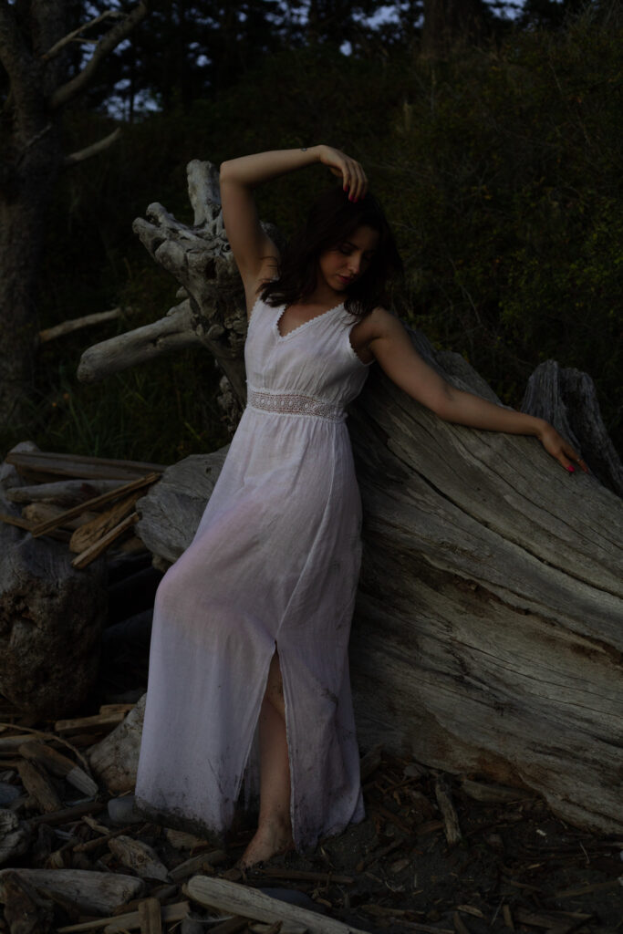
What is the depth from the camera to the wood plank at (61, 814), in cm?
356.6
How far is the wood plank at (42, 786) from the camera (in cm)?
373.0
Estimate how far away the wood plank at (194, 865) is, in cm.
318.6
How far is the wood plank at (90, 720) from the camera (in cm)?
419.9
